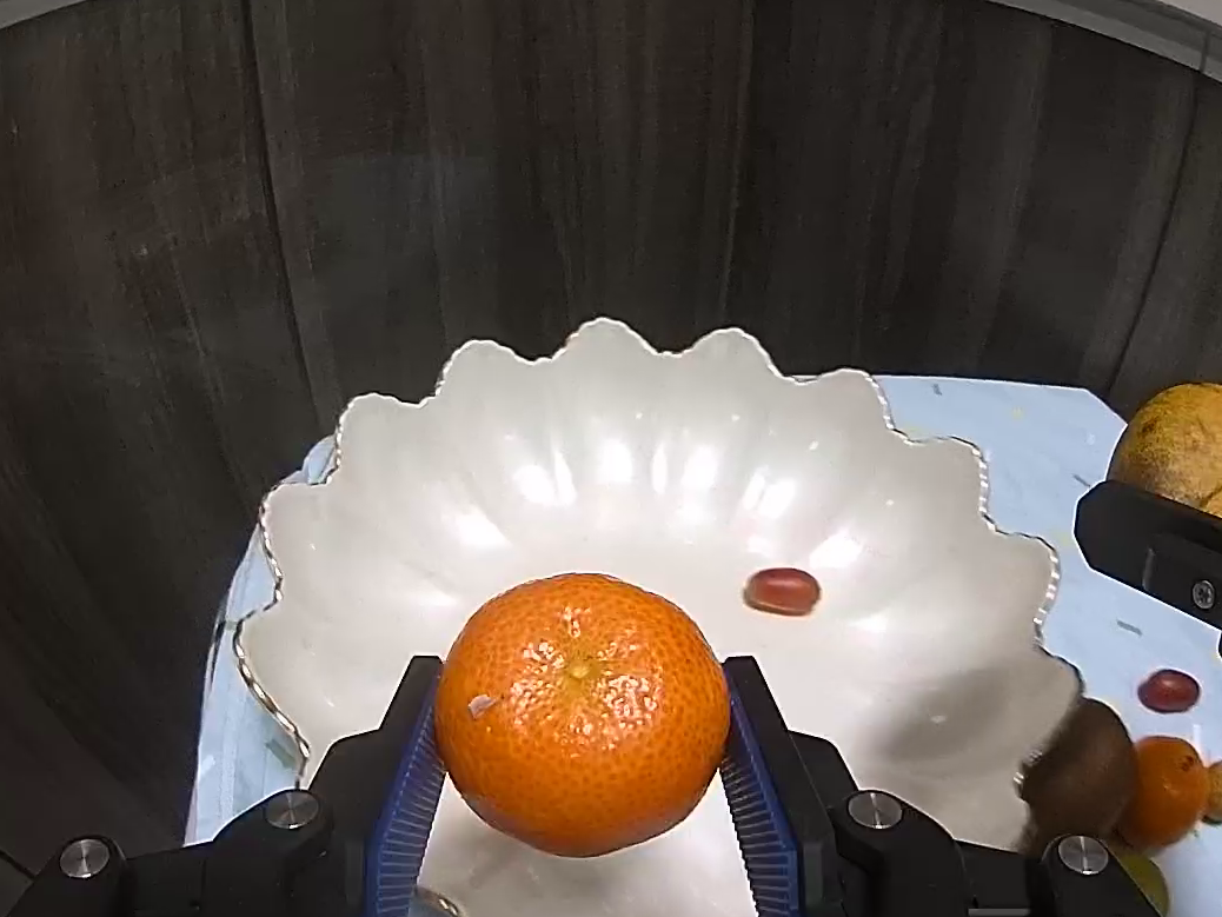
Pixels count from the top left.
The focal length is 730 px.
**Question:** How far should the jaws open to grab the tangerine?
A: 3.0 cm
B: 2.1 cm
C: 4.2 cm
**Answer:** C

**Question:** I'd like the distance from the camera to the tangerine.
A: 9.2 cm
B: 4.4 cm
**Answer:** A

**Question:** Estimate depth: the white scalloped bowl.
A: 127.4 cm
B: 30.4 cm
C: 62.2 cm
**Answer:** B

**Question:** Find the distance between the small red fruit and the camera.
A: 28.3 cm
B: 41.0 cm
C: 59.3 cm
D: 85.8 cm
**Answer:** A

